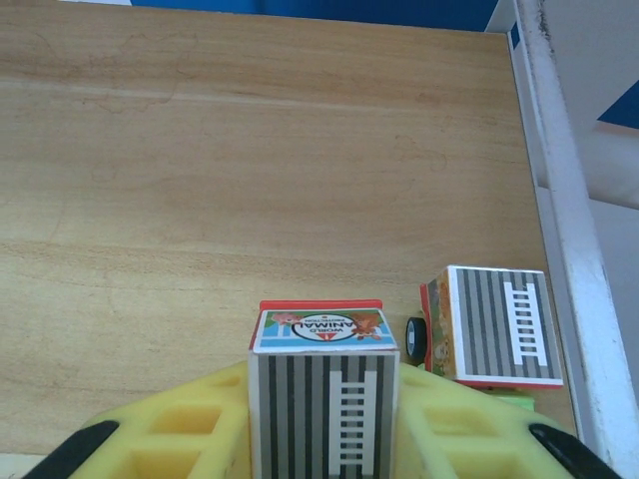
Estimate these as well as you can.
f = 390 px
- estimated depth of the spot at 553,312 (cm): 12
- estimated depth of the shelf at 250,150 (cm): 16
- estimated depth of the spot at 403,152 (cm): 16
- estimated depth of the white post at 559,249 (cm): 12
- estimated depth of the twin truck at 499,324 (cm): 10
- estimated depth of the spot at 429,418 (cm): 7
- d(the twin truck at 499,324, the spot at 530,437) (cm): 4
